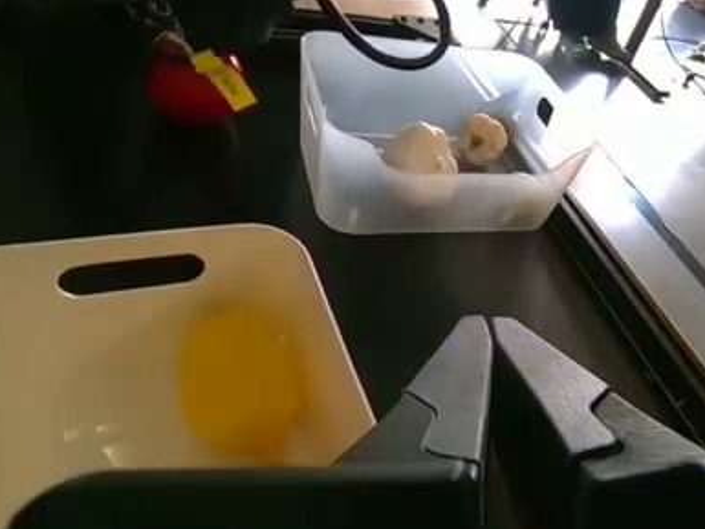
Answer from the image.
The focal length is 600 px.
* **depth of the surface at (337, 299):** 368 millimetres
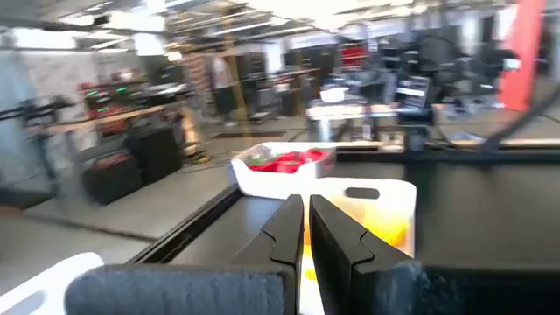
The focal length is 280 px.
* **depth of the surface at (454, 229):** 405 millimetres
